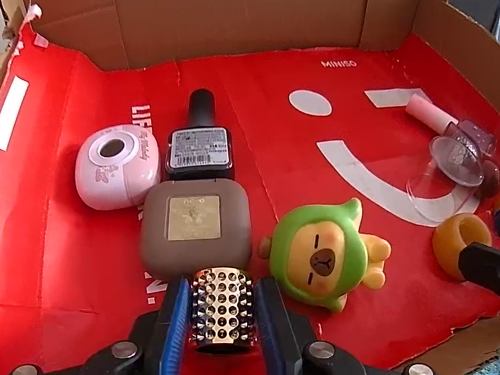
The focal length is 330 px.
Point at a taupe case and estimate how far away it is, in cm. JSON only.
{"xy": [195, 230], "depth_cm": 13.9}
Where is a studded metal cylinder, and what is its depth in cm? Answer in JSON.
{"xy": [221, 308], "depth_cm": 10.6}
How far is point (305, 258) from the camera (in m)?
0.118
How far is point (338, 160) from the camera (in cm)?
18.8
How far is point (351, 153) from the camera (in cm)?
19.3
